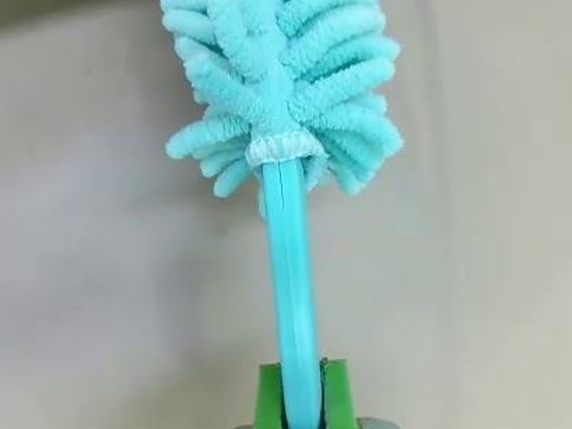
| the spot at pixel (423, 285) → the spot at pixel (527, 364) length (cm) | 9.3 |
| true distance the spot at pixel (557, 246) to the spot at pixel (357, 345) (cm) | 15.0 |
| the spot at pixel (188, 235) depth value (cm) | 23.8 |
| estimated depth of the spot at pixel (330, 368) (cm) | 13.3 |
| Distance (the spot at pixel (330, 368), the spot at pixel (204, 81)) (cm) | 8.1 |
| farther target (the spot at pixel (557, 246), the spot at pixel (357, 345)) | spot at pixel (557, 246) |
| the spot at pixel (204, 81) distance to camera (cm) | 11.4 |
| the spot at pixel (423, 285) distance from lens (cm) | 26.6 |
